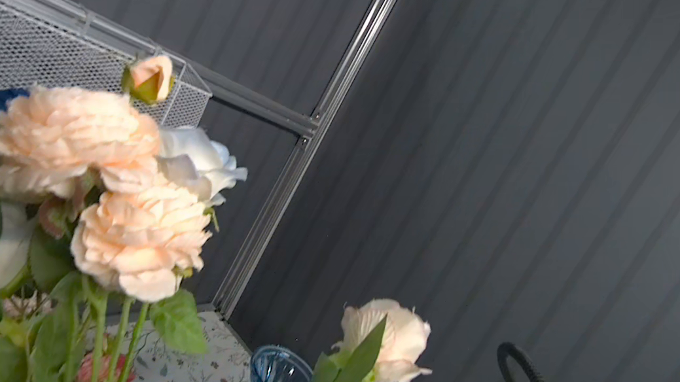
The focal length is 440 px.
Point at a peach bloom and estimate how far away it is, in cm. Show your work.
Pixel: (142, 234)
Opposite edges: (89, 206), (199, 268)
Size in the image = √((199 − 89)² + (268 − 206)²) = 126 px
Real size ≈ 6.5 cm
Depth = focal length × real size / size in the image = 440 × 6.5 / 126 = 22.7 cm
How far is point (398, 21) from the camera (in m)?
0.92
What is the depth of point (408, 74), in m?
0.90
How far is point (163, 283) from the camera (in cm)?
23.8
